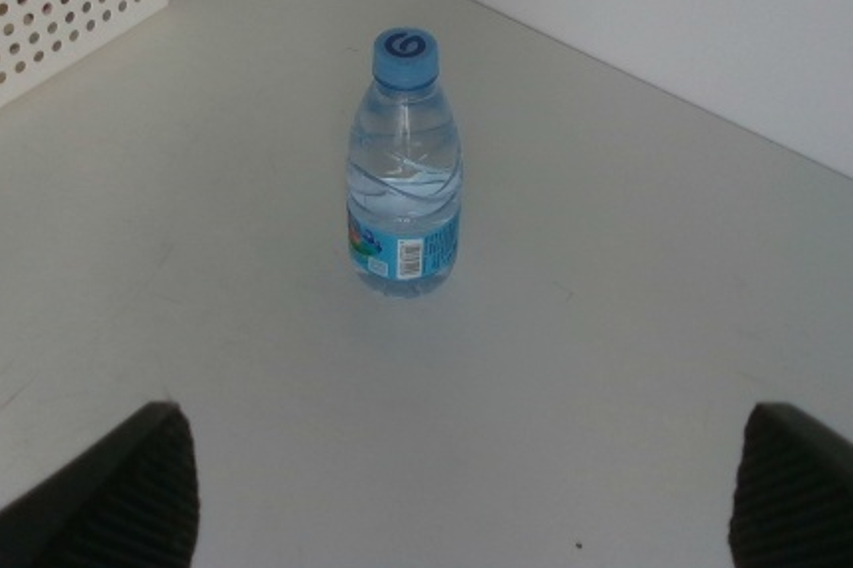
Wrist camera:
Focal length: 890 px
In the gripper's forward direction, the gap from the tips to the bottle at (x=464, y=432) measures 30.9 centimetres.
